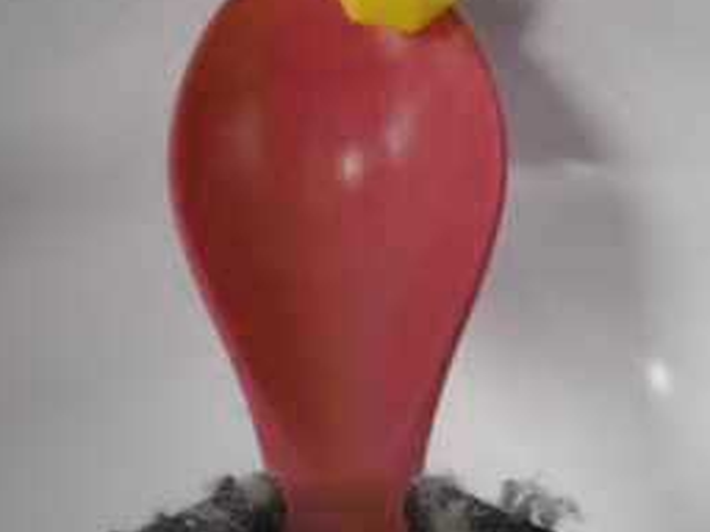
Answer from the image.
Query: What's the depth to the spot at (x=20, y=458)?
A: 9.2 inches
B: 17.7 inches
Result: A: 9.2 inches
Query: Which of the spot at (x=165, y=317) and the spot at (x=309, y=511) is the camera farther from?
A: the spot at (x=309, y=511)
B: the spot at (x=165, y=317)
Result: B: the spot at (x=165, y=317)
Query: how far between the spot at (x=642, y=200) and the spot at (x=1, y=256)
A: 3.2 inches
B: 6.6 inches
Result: A: 3.2 inches
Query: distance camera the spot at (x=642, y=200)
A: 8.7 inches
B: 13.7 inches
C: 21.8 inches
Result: A: 8.7 inches
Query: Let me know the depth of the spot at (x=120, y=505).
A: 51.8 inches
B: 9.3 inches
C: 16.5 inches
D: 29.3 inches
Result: B: 9.3 inches
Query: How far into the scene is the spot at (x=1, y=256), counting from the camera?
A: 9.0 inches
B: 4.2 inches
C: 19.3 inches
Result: A: 9.0 inches
